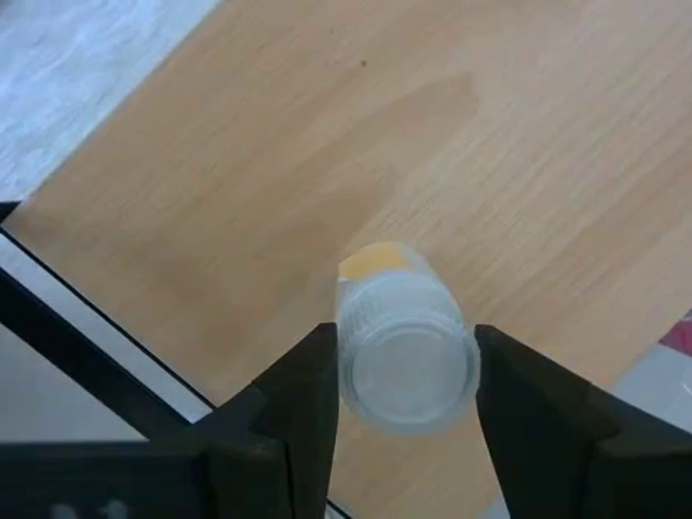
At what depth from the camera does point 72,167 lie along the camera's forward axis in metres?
0.151

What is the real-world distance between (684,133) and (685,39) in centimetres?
3.2

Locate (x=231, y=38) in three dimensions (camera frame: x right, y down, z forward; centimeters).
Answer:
(-3.6, -6.9, 14.7)

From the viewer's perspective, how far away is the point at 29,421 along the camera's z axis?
31.4 cm

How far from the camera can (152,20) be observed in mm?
280

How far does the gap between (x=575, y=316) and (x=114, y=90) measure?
0.922 ft

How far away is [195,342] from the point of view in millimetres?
163

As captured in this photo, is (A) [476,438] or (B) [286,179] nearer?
(B) [286,179]

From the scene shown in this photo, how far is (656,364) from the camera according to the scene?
0.350 m

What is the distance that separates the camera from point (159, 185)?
0.502 ft

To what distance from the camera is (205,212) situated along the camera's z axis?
156 millimetres

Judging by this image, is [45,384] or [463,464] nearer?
[463,464]

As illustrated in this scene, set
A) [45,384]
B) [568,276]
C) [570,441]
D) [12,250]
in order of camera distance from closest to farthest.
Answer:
[570,441] < [12,250] < [568,276] < [45,384]

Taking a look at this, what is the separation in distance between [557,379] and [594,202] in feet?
0.377

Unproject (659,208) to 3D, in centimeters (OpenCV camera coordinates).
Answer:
(11.8, -1.9, 17.0)

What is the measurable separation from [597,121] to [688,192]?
0.047 m

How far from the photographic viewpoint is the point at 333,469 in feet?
0.579
